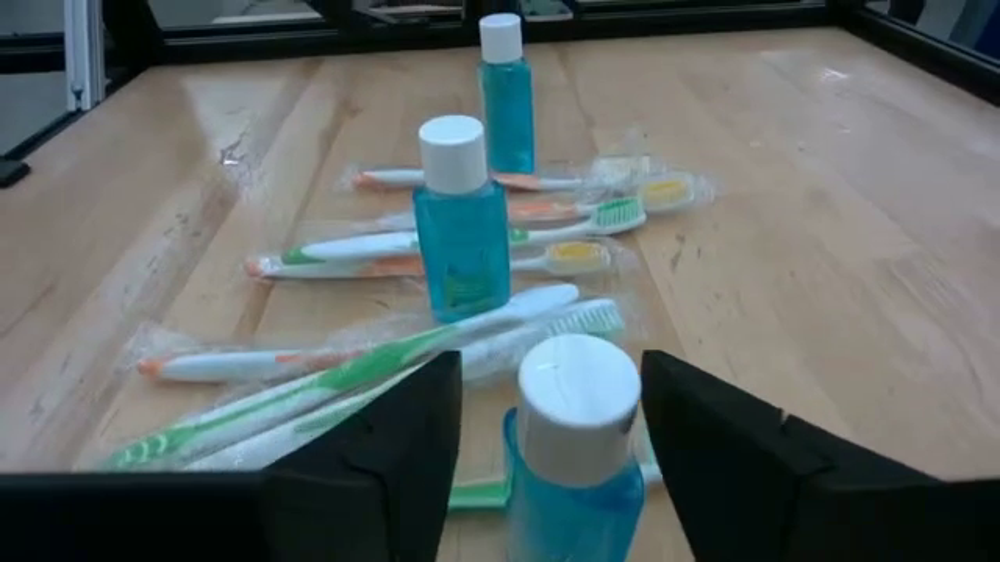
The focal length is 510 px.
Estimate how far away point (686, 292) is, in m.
0.235
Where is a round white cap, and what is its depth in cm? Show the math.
Pixel: (502, 24)
Opposite edges: (480, 40), (520, 36)
Size in the image = √((520 - 480)² + (40 - 36)²) = 40 px
Actual size ≈ 2.2 cm
Depth = focal length × actual size / size in the image = 510 × 2.2 / 40 = 28.1 cm
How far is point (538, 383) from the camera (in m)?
0.088
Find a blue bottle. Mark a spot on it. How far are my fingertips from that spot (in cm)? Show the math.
Where the fingertips would meet: pixel (551, 370), depth ≈ 10.9 cm
Blue bottle: pixel (460, 202), depth ≈ 18.0 cm
Ahead = object depth - fingertip depth = 18.0 - 10.9 = 7.1 cm
Right of the fingertips ≈ -2.6 cm
Down from the fingertips ≈ -4.8 cm
Straight-line distance = √(ahead² + right² + down²) = √(7.1² + (-2.6)² + (-4.8)²) = 9.0 cm
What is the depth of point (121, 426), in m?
0.191
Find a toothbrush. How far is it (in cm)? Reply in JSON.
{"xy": [235, 422], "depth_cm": 18.4}
